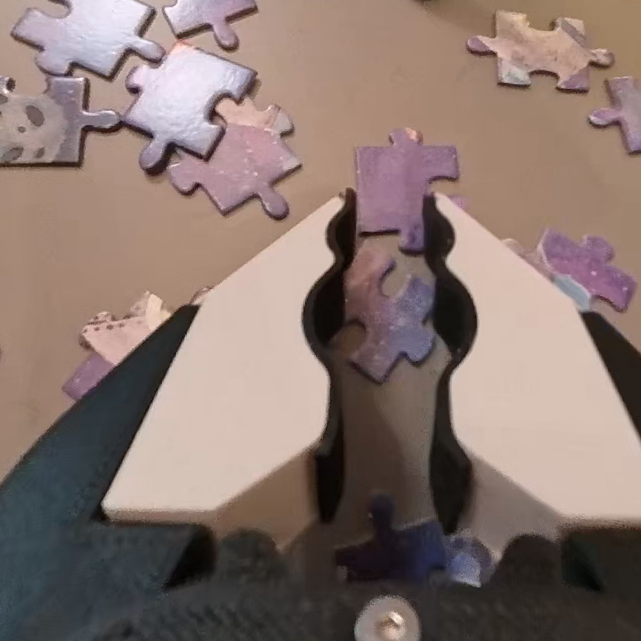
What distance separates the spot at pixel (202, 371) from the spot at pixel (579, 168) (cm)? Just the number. 13.8
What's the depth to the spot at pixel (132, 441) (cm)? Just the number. 7.8
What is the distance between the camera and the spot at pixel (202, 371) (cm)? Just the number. 8.6
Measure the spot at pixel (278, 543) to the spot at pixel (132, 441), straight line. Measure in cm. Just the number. 2.3
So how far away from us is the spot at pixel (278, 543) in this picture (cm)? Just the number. 7.7
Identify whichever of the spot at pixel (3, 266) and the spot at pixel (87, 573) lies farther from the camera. spot at pixel (3, 266)
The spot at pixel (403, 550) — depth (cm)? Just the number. 14.8
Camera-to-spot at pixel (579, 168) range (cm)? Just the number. 16.3
